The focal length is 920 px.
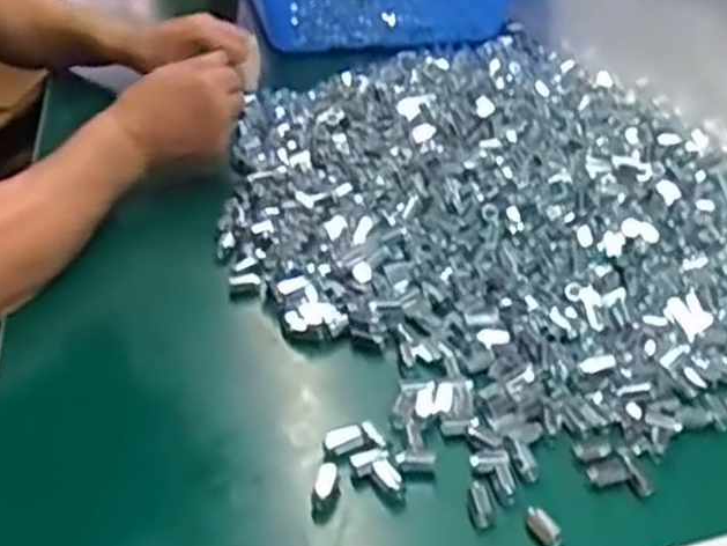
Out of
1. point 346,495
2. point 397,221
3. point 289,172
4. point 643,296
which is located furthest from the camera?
point 289,172

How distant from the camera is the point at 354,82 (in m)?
0.866

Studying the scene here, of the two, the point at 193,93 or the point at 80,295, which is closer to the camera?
the point at 80,295

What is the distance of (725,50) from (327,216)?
0.382 meters

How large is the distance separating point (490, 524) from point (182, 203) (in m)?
0.389

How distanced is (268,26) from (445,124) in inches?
16.20

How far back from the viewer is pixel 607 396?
55.0cm

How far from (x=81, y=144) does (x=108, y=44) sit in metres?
0.347

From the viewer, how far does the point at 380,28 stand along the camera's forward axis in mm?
1092

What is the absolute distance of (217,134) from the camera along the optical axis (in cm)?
77.3

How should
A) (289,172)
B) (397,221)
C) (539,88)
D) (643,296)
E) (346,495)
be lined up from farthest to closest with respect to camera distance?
(539,88)
(289,172)
(397,221)
(643,296)
(346,495)

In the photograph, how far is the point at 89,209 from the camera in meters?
0.698

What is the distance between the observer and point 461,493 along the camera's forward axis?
0.497 metres

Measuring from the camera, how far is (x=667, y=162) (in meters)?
0.719

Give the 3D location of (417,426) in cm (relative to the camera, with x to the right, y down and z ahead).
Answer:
(3.2, 8.9, 53.5)

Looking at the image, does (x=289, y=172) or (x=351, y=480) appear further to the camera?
(x=289, y=172)

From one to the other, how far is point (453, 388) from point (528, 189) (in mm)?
229

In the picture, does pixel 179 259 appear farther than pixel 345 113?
No

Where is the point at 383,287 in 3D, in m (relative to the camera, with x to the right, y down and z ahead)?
(0.014, 0.010, 0.635)

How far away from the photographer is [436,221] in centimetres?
68.1

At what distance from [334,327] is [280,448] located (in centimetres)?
10.6

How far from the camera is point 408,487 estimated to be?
501 millimetres

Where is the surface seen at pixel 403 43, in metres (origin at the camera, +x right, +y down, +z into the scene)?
(0.048, -0.274, 1.091)
